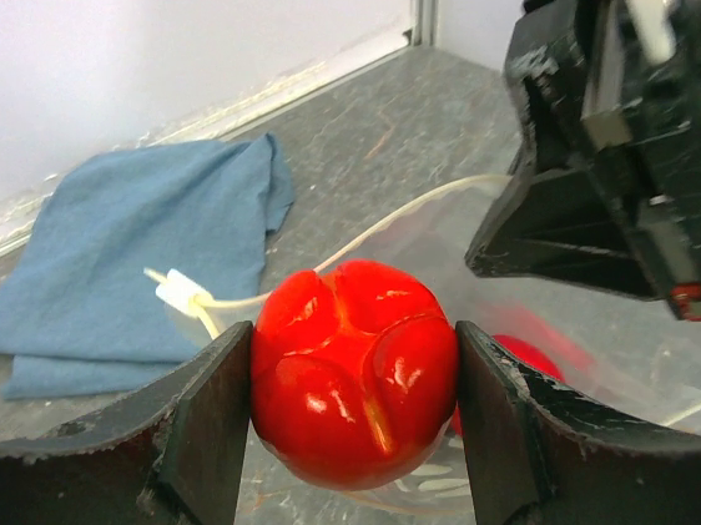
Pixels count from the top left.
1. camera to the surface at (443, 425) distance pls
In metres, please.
It's roughly 0.125 metres from the lens.
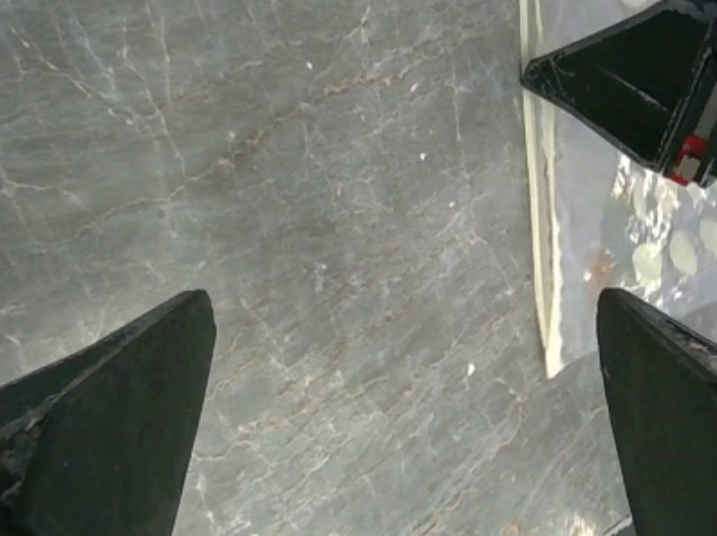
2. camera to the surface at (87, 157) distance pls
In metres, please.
It's roughly 0.196 metres from the lens.
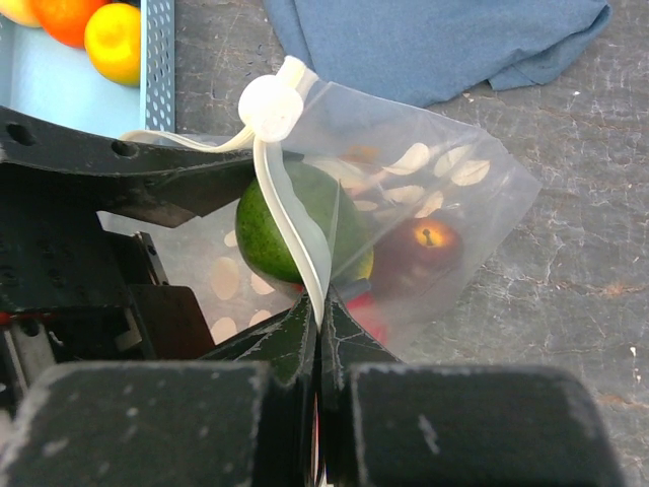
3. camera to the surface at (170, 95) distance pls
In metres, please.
It's roughly 0.405 metres from the lens.
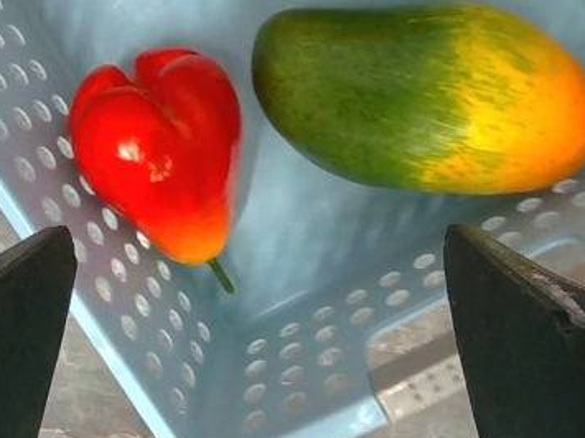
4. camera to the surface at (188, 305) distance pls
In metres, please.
It's roughly 0.257 metres from the lens.
